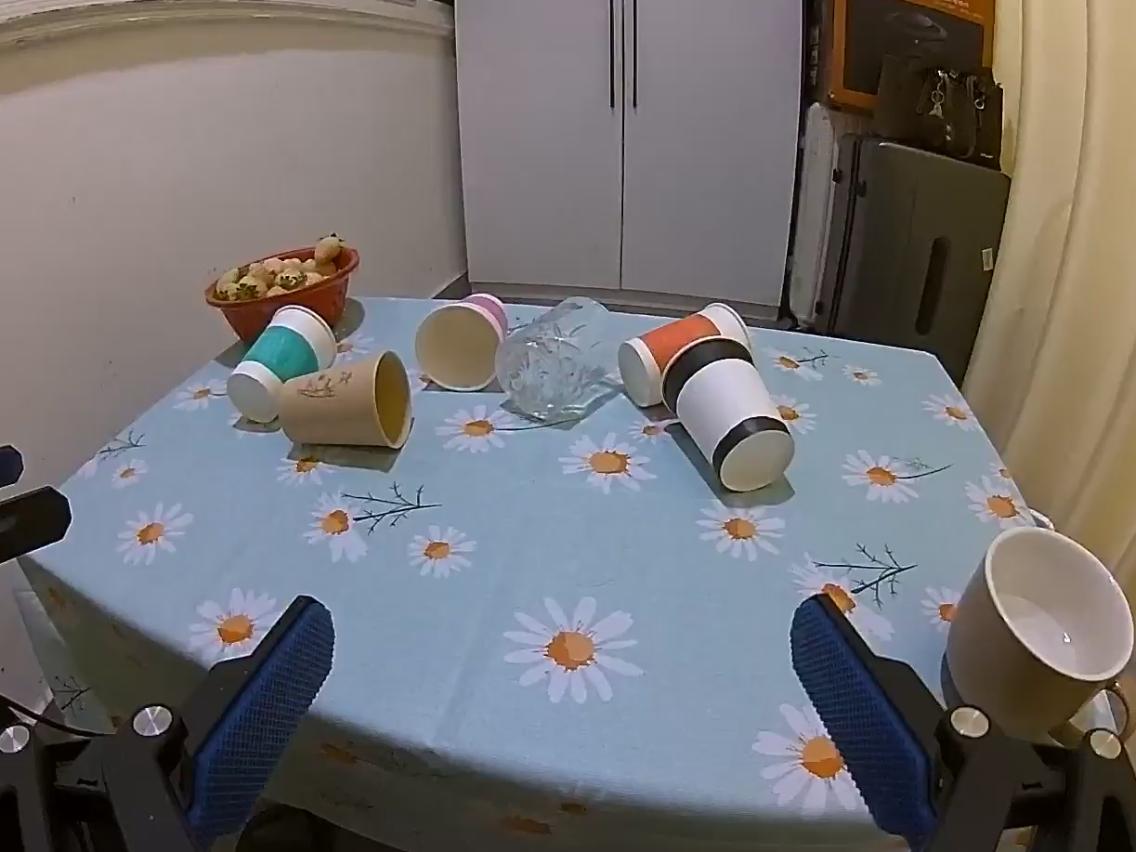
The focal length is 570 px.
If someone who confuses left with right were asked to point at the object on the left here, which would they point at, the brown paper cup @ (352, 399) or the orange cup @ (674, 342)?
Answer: the orange cup
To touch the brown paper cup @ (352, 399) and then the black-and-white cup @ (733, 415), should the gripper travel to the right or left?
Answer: right
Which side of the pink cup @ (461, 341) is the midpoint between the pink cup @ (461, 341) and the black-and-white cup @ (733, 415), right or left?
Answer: right
